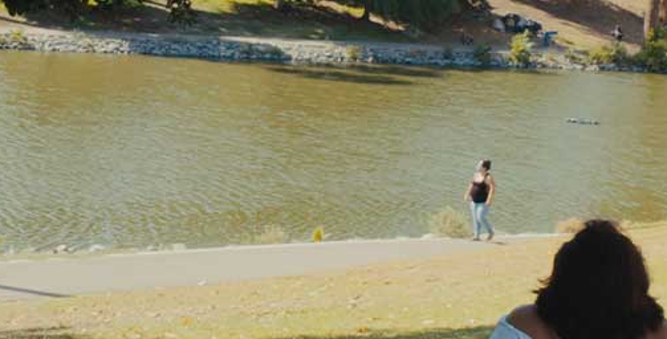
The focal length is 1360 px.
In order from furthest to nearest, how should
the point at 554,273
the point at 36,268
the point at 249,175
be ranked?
the point at 249,175
the point at 36,268
the point at 554,273

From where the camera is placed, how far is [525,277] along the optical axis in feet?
55.8

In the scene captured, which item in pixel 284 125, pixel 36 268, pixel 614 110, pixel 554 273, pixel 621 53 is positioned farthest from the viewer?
pixel 621 53

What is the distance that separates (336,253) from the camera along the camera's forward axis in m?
21.4

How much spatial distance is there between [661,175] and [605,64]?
32797mm

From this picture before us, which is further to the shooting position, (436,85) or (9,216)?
(436,85)

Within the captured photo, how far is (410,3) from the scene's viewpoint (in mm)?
69249

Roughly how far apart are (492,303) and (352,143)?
24.3 metres

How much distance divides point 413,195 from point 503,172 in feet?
15.3

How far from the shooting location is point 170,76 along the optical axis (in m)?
51.5

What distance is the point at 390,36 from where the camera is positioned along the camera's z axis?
230 feet

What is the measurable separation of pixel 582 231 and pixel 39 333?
895 centimetres

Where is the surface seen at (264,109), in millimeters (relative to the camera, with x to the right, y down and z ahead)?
(-2229, -1964, 44665)

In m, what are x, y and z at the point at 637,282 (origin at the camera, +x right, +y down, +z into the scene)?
(1.15, 0.43, 5.07)

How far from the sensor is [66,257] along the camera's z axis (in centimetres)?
2102

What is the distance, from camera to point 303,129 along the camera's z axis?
40.9m

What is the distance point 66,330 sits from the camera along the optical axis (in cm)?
1333

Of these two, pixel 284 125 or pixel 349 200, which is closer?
pixel 349 200

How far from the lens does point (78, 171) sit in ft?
104

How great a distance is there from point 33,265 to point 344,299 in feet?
19.9

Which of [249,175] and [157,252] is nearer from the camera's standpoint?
[157,252]

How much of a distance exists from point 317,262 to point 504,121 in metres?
25.8

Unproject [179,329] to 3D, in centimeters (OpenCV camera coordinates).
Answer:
(-148, 154, 1326)
